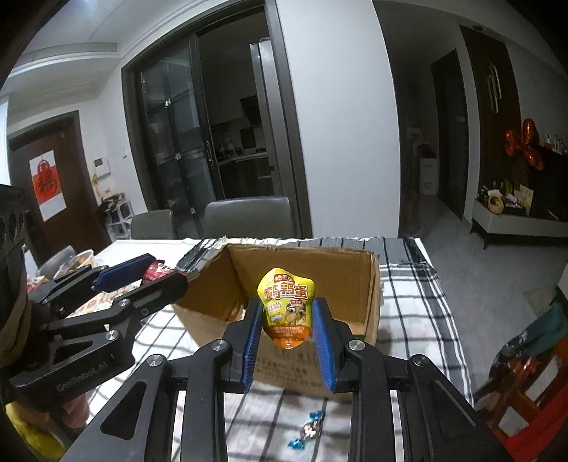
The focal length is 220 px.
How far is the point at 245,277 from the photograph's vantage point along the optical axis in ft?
1.21

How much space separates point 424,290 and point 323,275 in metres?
0.24

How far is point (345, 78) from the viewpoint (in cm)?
93.2

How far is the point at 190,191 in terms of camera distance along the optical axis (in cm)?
171.9

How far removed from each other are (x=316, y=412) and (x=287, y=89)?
1403 millimetres

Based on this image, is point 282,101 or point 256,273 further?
point 282,101

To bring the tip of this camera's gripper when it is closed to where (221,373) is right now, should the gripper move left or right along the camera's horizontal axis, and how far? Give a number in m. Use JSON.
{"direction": "left", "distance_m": 0.025}

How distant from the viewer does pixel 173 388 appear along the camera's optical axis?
0.06m

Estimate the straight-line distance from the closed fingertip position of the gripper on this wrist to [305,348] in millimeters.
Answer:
72

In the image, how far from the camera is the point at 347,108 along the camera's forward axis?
1.03 metres

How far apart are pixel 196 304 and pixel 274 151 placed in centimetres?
146.7

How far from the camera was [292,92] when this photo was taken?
1059mm

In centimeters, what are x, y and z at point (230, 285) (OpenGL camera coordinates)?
(-9.5, -6.8, -35.6)

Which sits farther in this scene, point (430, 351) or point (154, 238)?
point (154, 238)

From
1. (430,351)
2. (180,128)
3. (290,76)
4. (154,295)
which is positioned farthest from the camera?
(180,128)

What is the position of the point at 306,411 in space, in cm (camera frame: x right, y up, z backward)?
(2.6, -22.0, -22.7)

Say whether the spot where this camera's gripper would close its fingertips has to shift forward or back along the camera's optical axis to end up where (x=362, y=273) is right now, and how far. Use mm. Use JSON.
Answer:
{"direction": "forward", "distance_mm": 156}

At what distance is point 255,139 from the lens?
3.51 m

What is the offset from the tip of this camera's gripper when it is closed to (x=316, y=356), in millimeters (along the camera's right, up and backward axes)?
(25, -63, -47)

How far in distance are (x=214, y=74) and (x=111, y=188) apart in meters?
2.61

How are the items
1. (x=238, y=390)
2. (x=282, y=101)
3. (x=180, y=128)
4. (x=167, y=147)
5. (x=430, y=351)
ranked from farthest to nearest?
1. (x=167, y=147)
2. (x=180, y=128)
3. (x=282, y=101)
4. (x=430, y=351)
5. (x=238, y=390)

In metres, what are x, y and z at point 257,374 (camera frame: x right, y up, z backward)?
(-0.040, -0.174, -0.255)

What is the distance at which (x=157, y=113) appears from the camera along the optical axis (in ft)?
4.60

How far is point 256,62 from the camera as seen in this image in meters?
1.18

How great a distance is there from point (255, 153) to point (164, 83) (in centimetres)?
222.9

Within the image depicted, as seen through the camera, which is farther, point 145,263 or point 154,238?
point 154,238

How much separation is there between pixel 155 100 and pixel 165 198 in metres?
0.96
